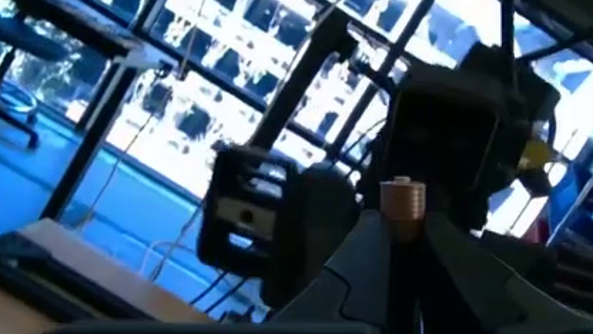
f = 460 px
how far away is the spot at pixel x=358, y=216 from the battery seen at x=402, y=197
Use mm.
100 mm
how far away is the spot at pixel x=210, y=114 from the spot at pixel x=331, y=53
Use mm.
2445 mm
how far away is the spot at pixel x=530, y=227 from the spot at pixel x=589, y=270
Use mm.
2381 mm
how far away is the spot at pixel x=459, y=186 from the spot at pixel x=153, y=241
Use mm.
2556 mm
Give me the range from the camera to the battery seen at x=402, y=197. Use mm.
97 mm
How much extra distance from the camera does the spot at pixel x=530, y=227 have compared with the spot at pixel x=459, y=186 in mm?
2072 mm
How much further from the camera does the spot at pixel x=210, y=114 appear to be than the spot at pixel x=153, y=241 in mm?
712 mm
